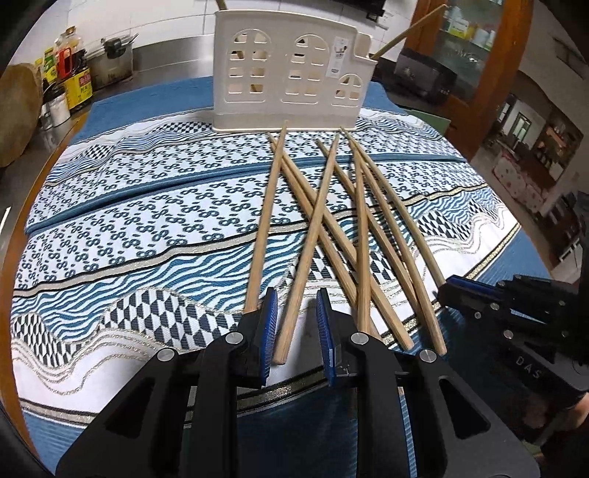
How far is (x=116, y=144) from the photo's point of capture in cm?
19.4

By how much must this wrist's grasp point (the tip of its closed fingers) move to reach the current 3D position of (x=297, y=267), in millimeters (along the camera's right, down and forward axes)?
(0, -16, 13)

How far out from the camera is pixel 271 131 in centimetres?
24.3

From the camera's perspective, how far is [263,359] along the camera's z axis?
0.238 ft

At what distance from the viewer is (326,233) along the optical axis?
159 millimetres

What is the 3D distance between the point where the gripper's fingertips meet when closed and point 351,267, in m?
0.04

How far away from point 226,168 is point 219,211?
49 millimetres

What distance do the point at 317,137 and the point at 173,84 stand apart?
0.33 metres

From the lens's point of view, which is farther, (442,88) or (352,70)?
(442,88)

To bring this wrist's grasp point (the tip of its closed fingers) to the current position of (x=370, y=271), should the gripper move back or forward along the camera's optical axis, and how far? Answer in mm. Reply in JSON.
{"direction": "forward", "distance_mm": 19}

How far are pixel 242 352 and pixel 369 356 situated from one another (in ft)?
0.15

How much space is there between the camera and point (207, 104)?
27.9cm

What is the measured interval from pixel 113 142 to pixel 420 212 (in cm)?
37.1

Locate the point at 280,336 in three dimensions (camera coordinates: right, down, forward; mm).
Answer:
(-9, 51, 110)

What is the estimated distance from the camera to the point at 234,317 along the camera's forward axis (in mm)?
118

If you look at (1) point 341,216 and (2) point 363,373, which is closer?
(2) point 363,373

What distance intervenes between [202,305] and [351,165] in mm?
195

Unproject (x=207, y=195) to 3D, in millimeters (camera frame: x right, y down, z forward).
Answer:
(-71, -34, 168)

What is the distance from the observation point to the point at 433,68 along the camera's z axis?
690 mm

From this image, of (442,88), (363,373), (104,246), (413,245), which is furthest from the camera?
(442,88)

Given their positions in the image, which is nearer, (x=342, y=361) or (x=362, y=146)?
(x=342, y=361)

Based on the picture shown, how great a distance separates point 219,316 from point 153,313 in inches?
1.62

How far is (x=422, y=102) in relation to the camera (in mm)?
802

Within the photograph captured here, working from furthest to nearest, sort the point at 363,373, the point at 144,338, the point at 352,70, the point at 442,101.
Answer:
the point at 442,101
the point at 352,70
the point at 144,338
the point at 363,373

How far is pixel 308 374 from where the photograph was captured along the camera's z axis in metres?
0.11

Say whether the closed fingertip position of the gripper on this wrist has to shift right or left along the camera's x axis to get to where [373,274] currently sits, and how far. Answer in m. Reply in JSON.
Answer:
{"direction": "right", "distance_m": 0.053}

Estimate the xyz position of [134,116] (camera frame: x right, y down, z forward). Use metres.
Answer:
(-0.251, -0.187, 0.244)
